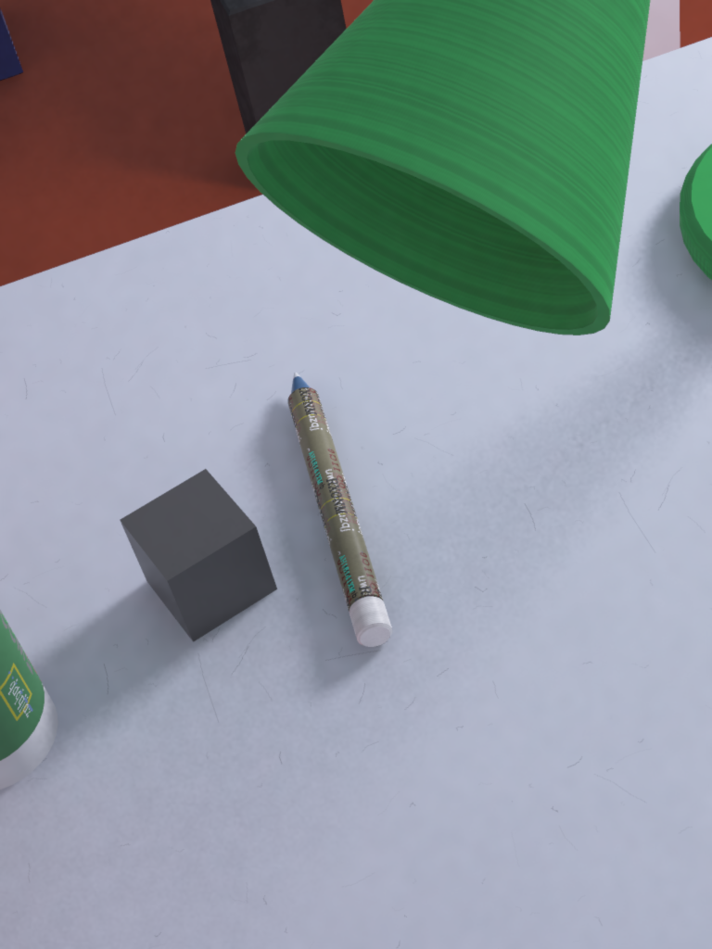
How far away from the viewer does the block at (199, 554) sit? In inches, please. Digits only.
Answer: 20.6
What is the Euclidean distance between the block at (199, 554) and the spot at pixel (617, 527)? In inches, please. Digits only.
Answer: 6.0
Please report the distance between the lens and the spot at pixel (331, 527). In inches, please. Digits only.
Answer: 21.8
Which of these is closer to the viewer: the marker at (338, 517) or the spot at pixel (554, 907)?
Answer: spot at pixel (554, 907)
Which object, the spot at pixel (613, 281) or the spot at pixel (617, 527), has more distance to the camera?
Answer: spot at pixel (617, 527)
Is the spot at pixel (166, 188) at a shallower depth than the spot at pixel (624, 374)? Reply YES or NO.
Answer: NO.
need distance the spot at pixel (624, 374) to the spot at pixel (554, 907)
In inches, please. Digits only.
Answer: 9.0
